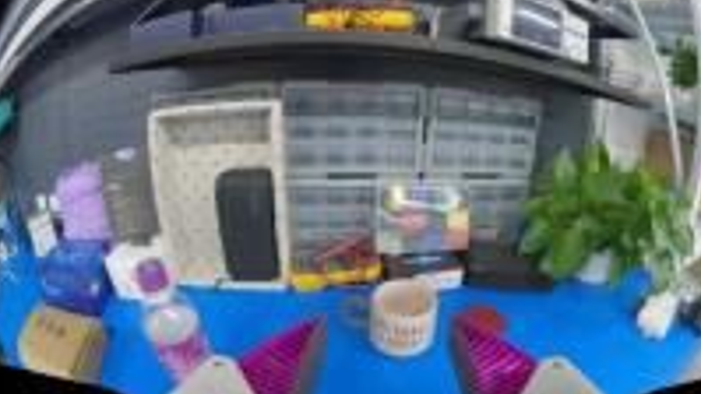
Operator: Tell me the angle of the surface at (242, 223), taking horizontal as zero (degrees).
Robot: 88°
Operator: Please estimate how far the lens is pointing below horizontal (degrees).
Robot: 20°
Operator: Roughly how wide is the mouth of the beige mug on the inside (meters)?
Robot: 0.086 m
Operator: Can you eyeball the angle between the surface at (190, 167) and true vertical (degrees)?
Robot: 0°
